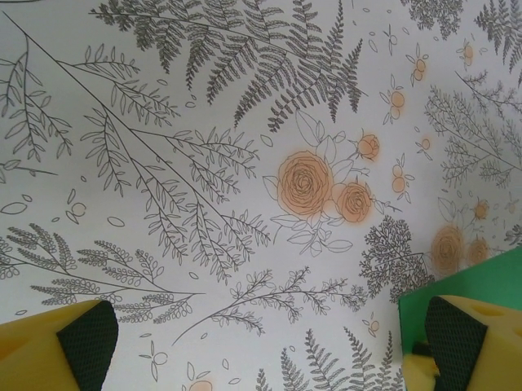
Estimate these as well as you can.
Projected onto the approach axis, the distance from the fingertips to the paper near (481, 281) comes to 0.148 meters.
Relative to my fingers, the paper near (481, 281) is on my right.
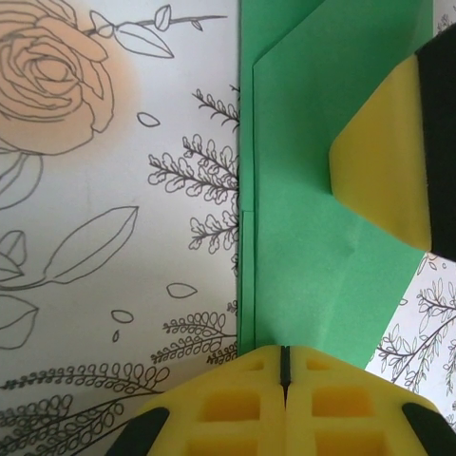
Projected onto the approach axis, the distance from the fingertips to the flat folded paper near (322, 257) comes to 0.022 meters.
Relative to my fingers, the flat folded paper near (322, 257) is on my right.
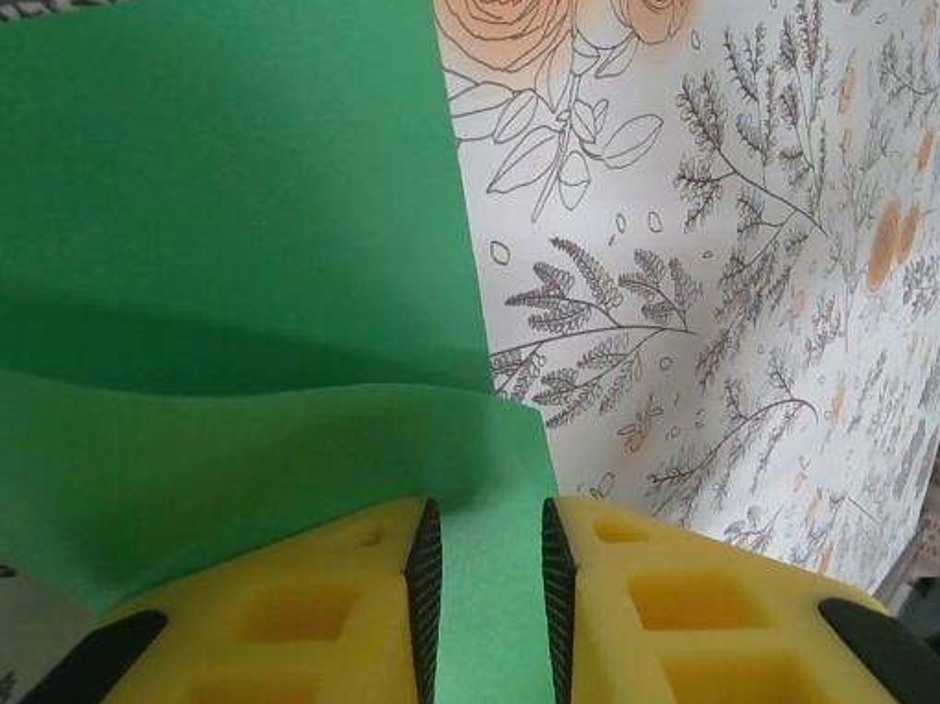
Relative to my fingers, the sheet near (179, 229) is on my left.
